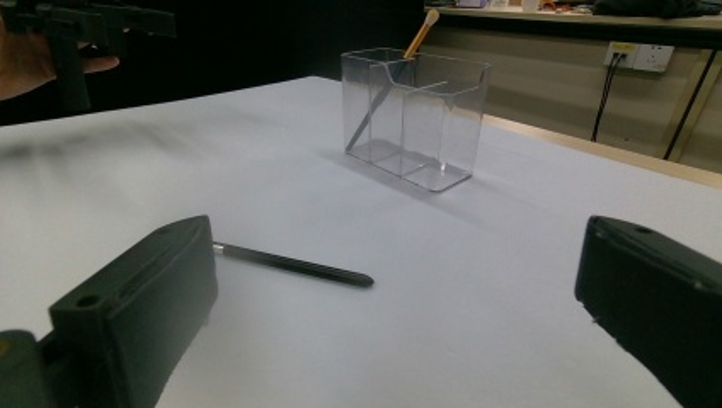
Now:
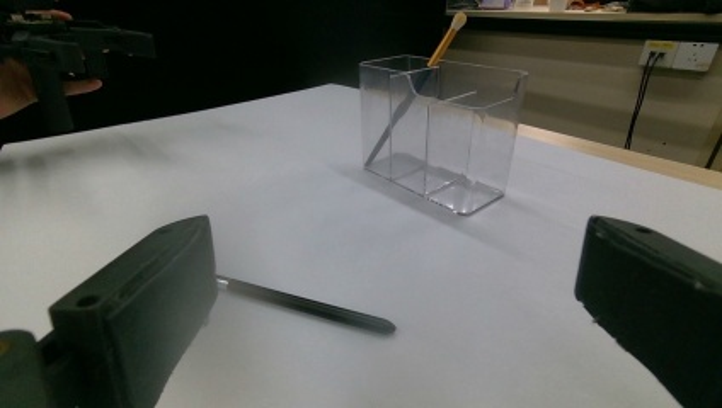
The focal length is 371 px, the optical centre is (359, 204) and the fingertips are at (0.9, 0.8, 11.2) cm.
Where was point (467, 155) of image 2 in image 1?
[438, 140]
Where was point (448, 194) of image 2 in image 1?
[422, 175]
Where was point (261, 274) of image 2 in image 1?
[253, 241]
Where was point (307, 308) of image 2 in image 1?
[293, 266]
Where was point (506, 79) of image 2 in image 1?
[473, 70]
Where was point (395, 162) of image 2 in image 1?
[374, 147]
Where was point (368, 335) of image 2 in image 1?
[348, 288]
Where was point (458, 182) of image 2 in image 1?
[431, 165]
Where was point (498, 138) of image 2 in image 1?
[465, 125]
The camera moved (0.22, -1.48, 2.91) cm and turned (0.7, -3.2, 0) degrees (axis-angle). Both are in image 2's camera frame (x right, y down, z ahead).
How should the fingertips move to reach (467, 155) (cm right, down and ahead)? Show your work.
Match in image 1: (438, 140)
Lens distortion: small, but the parallax is too slight for a reliable depth
Depth by eye ≈ 26.3 cm
Right of the camera = (x − centre x) × depth / focal length = (467 − 359) × 26.3 / 371 = 7.7 cm
Down from the camera = (y − centre y) × depth / focal length = (155 − 204) × 26.3 / 371 = -3.5 cm
From the fingertips = (right, down, depth) − fingertips = (7.7, -3.5, 26.3) − (0.9, 0.8, 11.2) = (6.8, -4.3, 15.1) cm
Between the fingers? no
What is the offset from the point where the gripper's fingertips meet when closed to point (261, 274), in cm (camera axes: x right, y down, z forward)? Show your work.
Match in image 1: (253, 241)
Lens distortion: small
Without the rotation = (253, 241) rotated by (-0.7, 3.2, 0) degrees = (275, 245)
Disparity in y = 245 − 274 = -29 px
Pixels from centre = 245 − 204 = 41 px
Depth = (focal length × move down − pixels from centre × move ahead) / disparity = (371 × (-1.48) − 41 × 2.91) / (-29) = (-549.08 − 119.31) / (-29) = -668.39 / (-29) = 23.0 cm
Right of the camera = (x − centre x) × depth / focal length = (261 − 359) × 23.0 / 371 = -6.1 cm
Down from the camera = (y − centre y) × depth / focal length = (274 − 204) × 23.0 / 371 = 4.3 cm
From the fingertips = (right, down, depth) − fingertips = (-6.1, 4.3, 23.0) − (0.9, 0.8, 11.2) = (-7.0, 3.5, 11.8) cm
Between the fingers? no
